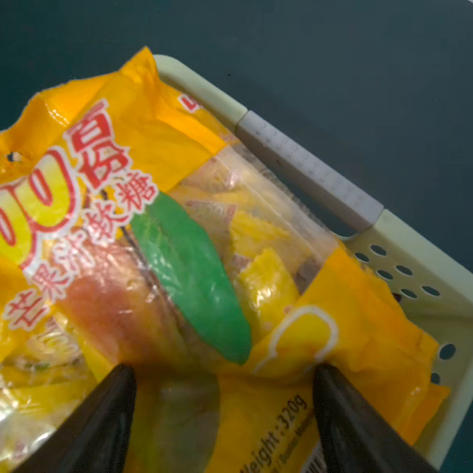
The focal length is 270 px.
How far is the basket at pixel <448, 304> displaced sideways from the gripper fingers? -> 0.11 m right.
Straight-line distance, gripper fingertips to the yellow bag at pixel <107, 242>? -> About 0.06 m.
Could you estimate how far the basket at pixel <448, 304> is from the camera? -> About 0.12 m.
